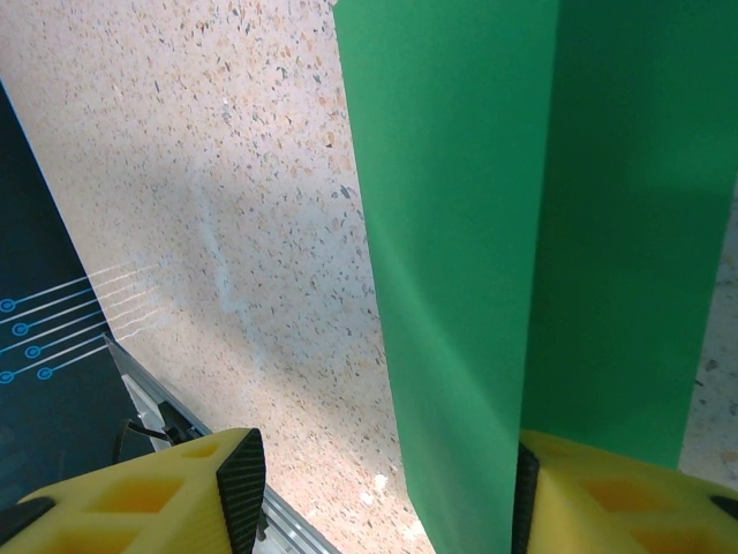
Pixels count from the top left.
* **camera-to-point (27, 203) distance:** 58 centimetres.
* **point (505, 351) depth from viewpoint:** 8 centimetres.
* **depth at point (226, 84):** 18 centimetres.
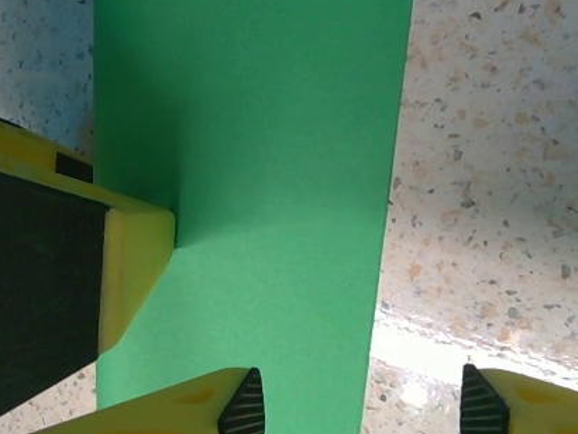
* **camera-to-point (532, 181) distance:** 12 centimetres.
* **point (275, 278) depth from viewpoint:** 16 centimetres.
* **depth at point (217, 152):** 16 centimetres.
